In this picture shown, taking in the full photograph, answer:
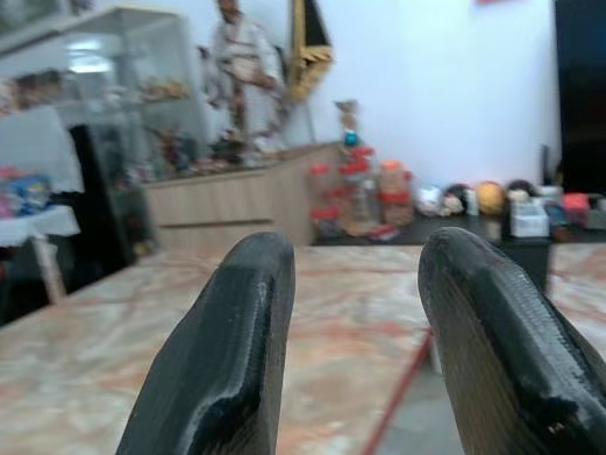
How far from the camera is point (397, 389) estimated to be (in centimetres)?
53.2

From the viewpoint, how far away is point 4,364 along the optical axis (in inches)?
31.74

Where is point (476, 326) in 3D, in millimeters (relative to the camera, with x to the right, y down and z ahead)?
(26, 15, 69)

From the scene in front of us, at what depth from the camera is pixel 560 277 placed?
759mm

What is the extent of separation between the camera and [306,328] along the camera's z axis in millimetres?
725

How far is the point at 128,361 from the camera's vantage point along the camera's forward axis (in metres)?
0.730

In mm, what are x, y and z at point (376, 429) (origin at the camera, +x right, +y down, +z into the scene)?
(73, 200, 470)

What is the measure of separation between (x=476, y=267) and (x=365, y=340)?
0.598 meters

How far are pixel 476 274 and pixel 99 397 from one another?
0.669m

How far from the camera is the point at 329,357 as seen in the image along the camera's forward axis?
62.4 cm

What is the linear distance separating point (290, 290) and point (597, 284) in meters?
0.751

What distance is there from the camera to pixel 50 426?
58.9 centimetres

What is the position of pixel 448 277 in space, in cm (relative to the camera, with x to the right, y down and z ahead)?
(2.6, 0.9, 8.4)

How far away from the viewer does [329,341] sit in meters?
0.668

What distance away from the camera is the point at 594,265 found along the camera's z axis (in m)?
0.777

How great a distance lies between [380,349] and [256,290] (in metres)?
0.580
